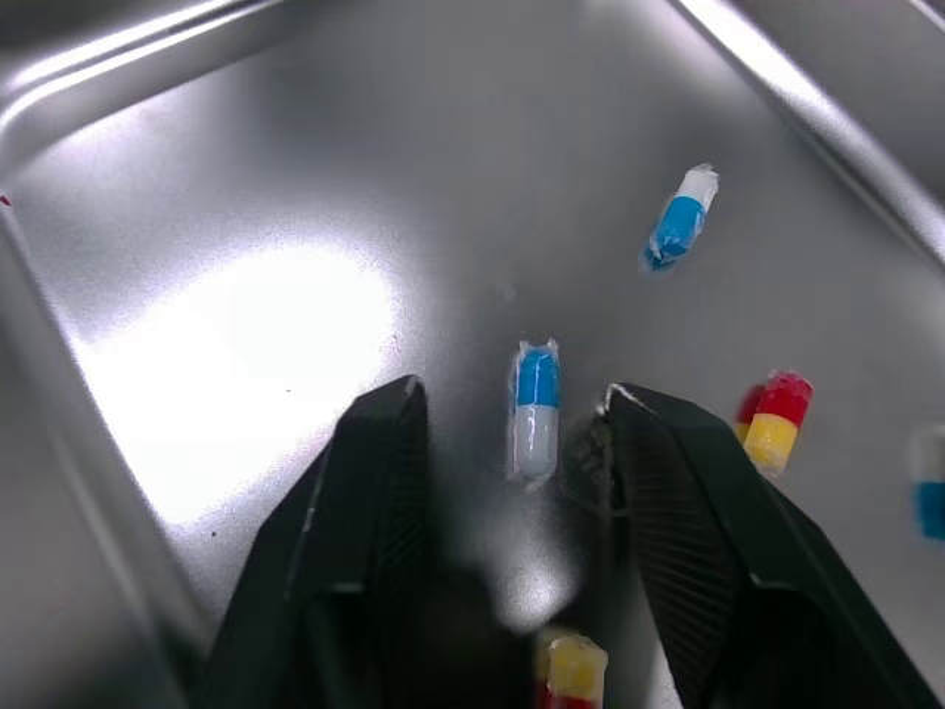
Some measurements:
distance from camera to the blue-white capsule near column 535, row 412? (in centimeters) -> about 10.6 cm
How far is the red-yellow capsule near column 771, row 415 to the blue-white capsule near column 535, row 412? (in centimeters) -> about 4.8 cm
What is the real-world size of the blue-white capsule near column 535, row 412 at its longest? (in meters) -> about 0.026 m
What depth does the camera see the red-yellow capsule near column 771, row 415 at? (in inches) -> about 4.4 in
